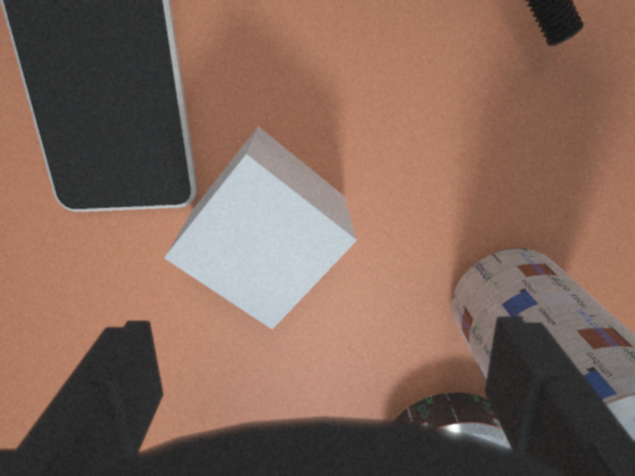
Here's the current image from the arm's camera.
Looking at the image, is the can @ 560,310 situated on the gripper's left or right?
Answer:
Right.
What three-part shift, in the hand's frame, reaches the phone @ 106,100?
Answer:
Left by 3.9 inches, up by 1.8 inches, forward by 5.2 inches.
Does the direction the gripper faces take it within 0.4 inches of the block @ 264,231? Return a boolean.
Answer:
False
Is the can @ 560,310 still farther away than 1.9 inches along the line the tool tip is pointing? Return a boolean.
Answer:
True
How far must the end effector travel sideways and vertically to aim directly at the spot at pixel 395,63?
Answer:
Right by 1.4 inches, up by 2.4 inches.
